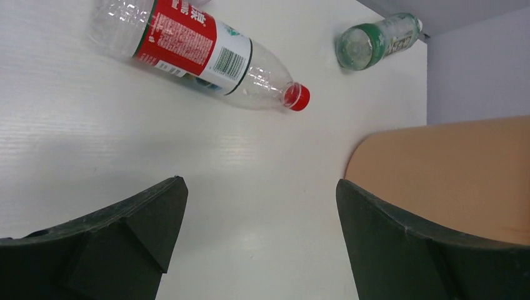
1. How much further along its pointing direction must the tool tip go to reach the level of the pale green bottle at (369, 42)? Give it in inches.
11.1 inches
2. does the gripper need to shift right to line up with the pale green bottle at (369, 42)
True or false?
true
